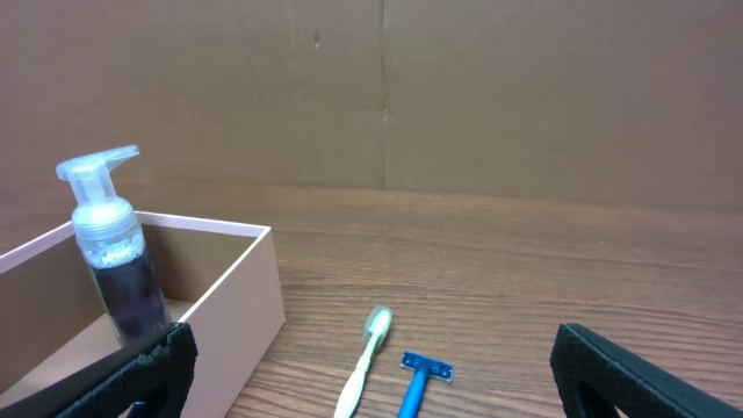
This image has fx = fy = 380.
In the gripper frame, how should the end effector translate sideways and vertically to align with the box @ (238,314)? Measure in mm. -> left: 97 millimetres, down: 116 millimetres
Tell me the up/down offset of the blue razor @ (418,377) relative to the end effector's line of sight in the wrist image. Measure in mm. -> down: 162 millimetres
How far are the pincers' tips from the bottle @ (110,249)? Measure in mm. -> 284 millimetres
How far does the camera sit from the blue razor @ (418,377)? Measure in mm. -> 281 millimetres
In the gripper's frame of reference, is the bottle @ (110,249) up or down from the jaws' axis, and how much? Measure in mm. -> down: 81 millimetres
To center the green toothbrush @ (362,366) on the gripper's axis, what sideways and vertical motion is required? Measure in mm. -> left: 5 millimetres, down: 164 millimetres
